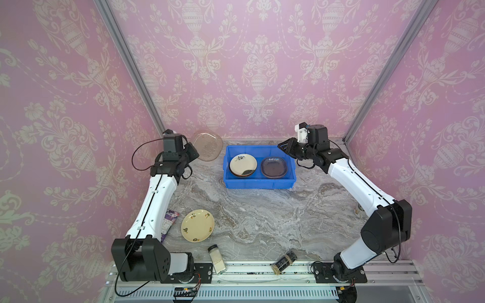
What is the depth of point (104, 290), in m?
0.730
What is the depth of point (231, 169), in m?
1.040
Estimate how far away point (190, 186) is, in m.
1.017
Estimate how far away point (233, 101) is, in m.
1.052
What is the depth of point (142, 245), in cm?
39.6
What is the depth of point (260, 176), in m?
1.068
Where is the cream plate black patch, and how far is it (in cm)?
(243, 164), 106.4 cm
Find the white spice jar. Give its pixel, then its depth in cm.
(219, 264), 74.8 cm
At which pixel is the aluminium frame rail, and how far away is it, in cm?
(235, 272), 76.9 cm
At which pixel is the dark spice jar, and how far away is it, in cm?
(290, 257), 76.4 cm
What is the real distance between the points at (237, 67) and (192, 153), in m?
0.487
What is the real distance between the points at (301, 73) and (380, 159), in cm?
60.1
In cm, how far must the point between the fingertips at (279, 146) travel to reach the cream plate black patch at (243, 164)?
29.9
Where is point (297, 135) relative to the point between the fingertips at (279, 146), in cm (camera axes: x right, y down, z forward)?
6.0, -4.1, -7.6
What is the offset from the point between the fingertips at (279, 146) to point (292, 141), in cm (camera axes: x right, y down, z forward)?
3.1, -1.2, -10.7
